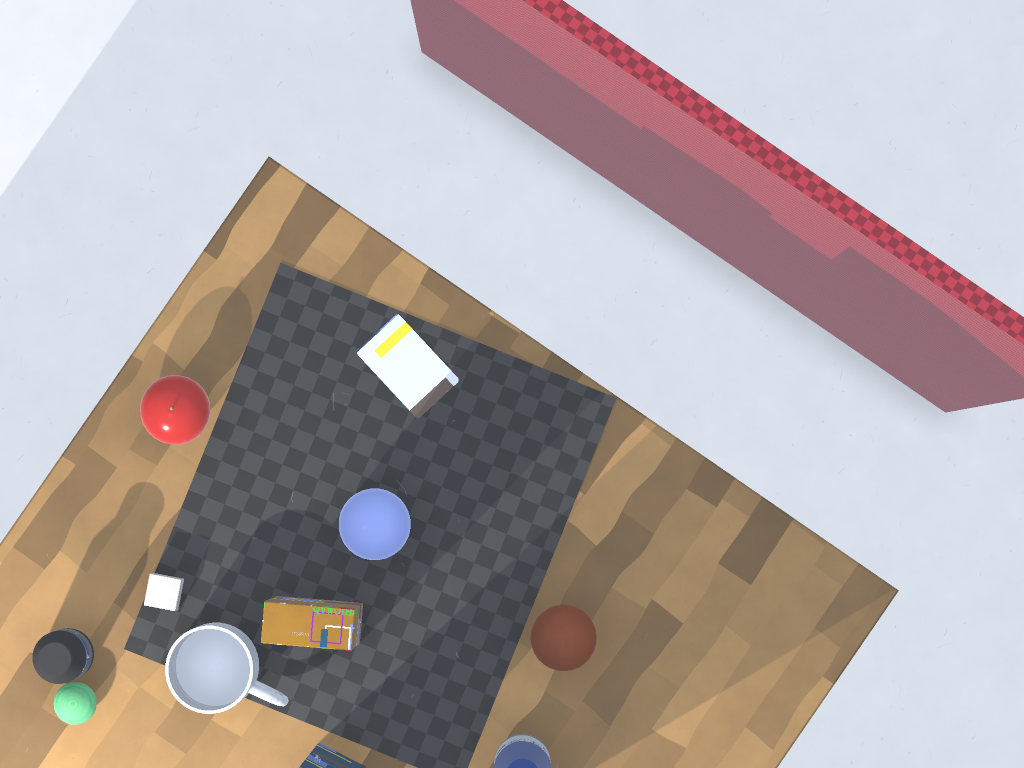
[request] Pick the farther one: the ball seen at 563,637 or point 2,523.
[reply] Point 2,523
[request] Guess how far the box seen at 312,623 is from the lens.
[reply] About 3.29 meters
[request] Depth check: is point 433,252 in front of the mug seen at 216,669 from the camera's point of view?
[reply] No
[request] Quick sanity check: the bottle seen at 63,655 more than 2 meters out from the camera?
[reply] Yes
